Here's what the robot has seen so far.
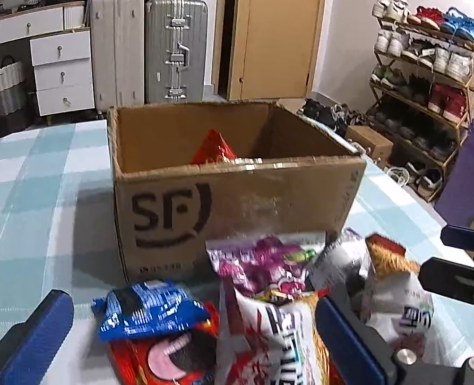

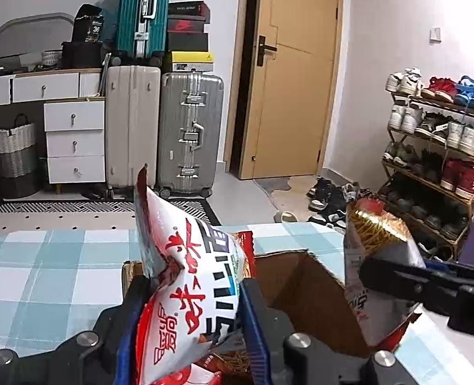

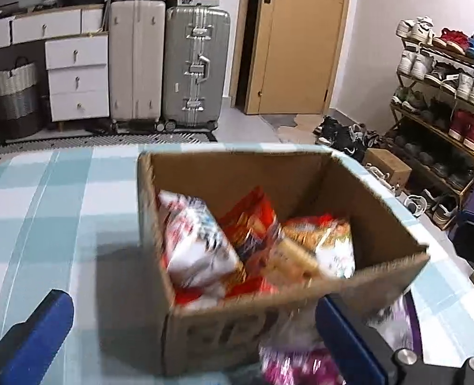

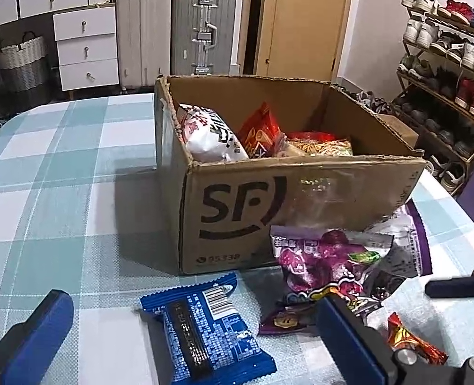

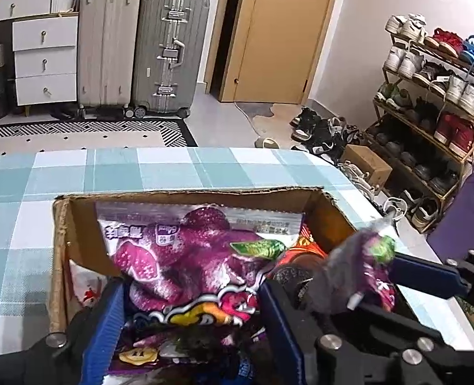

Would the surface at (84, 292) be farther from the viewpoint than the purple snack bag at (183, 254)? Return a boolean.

true

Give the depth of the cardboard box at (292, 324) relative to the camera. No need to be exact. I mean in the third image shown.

Around 21cm.

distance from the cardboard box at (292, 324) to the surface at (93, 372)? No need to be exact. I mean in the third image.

Straight line: 19cm.

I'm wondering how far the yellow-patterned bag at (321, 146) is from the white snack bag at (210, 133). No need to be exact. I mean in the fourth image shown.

Somewhere around 15cm.

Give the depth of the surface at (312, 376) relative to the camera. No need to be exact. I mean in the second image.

Depth: 6cm.

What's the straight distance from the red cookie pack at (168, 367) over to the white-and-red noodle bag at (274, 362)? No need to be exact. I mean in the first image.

Just about 9cm.

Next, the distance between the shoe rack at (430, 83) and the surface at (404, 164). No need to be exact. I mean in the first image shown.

Estimated: 65cm.

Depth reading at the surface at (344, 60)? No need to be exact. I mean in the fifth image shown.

259cm, roughly.

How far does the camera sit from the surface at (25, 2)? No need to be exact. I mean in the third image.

It's about 162cm away.

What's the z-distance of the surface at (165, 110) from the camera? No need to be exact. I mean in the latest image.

Maybe 211cm.

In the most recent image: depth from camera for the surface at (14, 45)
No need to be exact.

Its depth is about 134cm.

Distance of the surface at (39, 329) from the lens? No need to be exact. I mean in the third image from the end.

7cm from the camera.

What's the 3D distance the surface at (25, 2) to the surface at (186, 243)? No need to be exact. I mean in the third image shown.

About 283cm apart.

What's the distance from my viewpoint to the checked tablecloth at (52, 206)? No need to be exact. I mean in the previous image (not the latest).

The depth is 32cm.

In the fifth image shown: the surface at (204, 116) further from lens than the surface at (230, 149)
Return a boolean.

true

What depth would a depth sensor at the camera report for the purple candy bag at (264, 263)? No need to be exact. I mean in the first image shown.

I'd estimate 26cm.

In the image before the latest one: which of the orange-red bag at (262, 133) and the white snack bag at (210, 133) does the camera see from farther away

The orange-red bag lies farther out.

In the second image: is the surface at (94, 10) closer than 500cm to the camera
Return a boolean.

true

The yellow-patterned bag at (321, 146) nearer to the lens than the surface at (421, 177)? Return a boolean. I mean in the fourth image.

true

